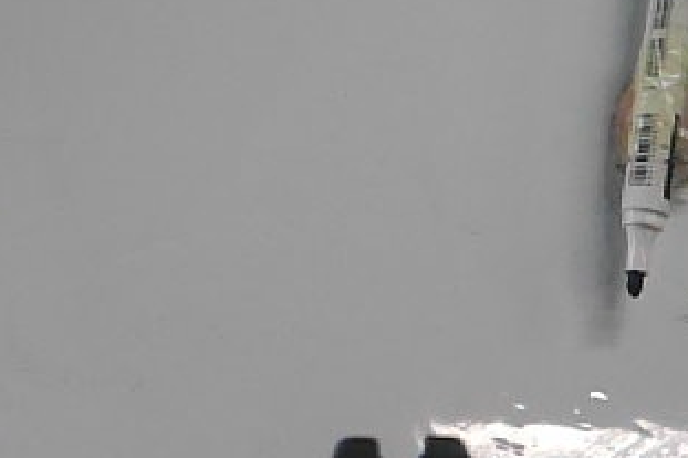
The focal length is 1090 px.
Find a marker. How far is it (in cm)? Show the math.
Position in the image: (669, 38)
Endpoints: (633, 87), (686, 96)
Apparent span = √((686 - 633)² + (96 - 87)²) = 54 px
Actual span ≈ 1.6 cm
Distance from the camera = focal length · actual span / apparent span = 1090 · 1.6 / 54 = 32.3 cm
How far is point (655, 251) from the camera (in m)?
0.35
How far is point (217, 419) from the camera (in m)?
0.33
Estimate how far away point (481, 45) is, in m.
0.37
